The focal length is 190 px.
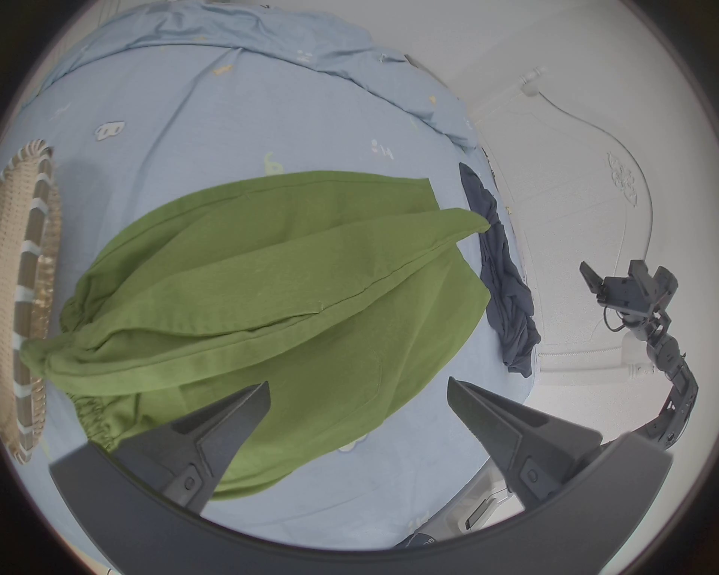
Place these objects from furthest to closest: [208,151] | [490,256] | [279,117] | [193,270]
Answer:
[490,256] → [279,117] → [208,151] → [193,270]

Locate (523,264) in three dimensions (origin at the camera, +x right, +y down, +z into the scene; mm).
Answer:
(693, -101, 669)

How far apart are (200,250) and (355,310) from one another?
131mm

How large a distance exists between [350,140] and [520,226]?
2.742 ft

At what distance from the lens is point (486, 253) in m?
0.426

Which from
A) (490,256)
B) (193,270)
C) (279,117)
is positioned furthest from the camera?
(490,256)

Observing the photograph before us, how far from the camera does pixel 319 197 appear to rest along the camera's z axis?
191 millimetres

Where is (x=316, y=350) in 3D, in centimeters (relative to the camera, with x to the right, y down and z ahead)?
(-3.3, 4.9, 14.5)

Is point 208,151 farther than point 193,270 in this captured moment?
Yes

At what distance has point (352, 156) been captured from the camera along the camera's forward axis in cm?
25.0

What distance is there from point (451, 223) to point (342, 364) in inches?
9.24

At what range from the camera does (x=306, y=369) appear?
136 millimetres

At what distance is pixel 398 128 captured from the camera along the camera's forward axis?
0.345m

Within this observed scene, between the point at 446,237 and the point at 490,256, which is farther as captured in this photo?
the point at 490,256

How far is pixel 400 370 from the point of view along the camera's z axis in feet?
0.576

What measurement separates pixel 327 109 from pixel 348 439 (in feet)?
1.423

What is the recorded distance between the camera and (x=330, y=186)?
203 mm

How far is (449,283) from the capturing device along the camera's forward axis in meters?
0.286

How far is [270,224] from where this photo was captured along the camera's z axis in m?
0.155

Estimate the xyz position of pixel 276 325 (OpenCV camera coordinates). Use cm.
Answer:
(-5.7, 2.6, 12.6)

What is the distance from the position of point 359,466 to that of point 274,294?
20.4 centimetres

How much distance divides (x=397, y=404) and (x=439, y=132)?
704 millimetres
